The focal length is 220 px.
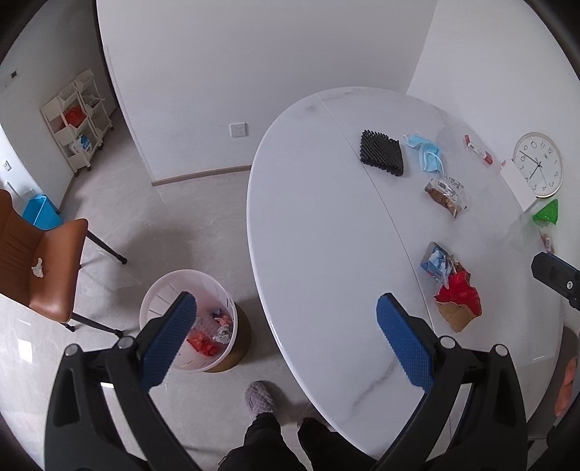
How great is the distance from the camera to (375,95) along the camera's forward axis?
2.187ft

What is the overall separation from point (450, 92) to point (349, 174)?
1.026 m

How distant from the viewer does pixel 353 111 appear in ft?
1.856

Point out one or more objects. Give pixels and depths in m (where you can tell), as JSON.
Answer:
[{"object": "white oval table", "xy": [326, 236], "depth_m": 0.343}, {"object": "white trash basket", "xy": [160, 294], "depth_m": 0.518}, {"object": "brown chair", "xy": [40, 254]}, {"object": "shelf cart", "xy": [78, 123]}]

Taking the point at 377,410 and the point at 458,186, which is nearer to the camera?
the point at 377,410

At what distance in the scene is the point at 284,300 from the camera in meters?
0.288

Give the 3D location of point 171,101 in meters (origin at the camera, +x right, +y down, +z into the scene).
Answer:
(-0.592, -0.694, 0.885)

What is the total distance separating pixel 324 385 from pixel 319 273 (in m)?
0.157

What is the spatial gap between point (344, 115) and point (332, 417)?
66.7 centimetres

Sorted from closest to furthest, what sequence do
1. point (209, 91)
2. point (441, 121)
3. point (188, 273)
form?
point (188, 273) → point (441, 121) → point (209, 91)

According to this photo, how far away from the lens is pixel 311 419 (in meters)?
0.707

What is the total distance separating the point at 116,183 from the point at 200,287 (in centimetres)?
144.1

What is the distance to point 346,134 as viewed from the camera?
492 millimetres

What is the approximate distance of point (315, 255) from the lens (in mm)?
324

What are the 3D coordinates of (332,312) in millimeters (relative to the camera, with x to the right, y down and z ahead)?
(63, 103, 283)

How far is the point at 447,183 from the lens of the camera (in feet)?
1.275

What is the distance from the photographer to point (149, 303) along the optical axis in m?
0.485

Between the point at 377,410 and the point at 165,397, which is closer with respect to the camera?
the point at 377,410
